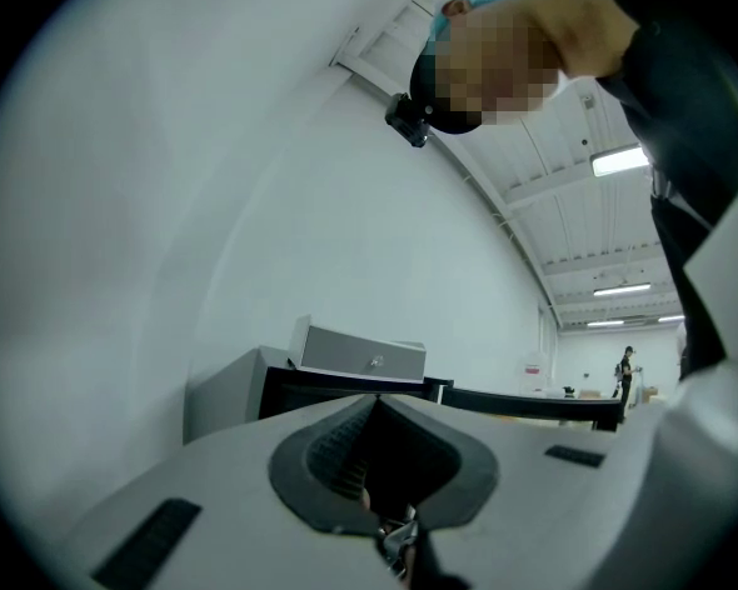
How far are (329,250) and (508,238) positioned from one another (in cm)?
231.4

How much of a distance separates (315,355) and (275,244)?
0.46 metres

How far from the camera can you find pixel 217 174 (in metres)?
0.42

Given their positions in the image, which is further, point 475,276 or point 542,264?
point 542,264

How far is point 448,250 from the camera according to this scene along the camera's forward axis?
1115mm

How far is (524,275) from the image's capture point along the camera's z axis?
2139 millimetres

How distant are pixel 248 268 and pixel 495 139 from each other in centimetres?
217.4

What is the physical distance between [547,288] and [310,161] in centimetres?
463.3

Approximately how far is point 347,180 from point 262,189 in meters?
0.36

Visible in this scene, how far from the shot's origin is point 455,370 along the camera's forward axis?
107.9cm

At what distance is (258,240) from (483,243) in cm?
165.2

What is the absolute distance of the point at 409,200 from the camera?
954 mm

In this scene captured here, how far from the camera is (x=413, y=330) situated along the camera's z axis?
2.915 ft

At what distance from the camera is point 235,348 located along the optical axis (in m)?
0.47

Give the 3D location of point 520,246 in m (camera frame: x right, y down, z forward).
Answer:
(2.185, -0.706, 2.240)

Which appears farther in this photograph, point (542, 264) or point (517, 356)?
point (542, 264)

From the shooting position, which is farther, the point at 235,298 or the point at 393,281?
the point at 393,281

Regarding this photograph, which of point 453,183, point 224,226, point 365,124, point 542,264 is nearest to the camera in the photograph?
point 224,226

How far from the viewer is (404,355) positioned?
13.75 inches

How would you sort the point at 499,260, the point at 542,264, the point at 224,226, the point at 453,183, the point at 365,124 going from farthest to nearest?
1. the point at 542,264
2. the point at 499,260
3. the point at 453,183
4. the point at 365,124
5. the point at 224,226

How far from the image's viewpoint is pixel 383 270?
81.2cm

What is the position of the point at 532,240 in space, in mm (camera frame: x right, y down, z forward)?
(2575, -876, 2368)

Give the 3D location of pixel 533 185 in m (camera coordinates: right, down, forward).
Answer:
(1.695, -1.148, 1.416)
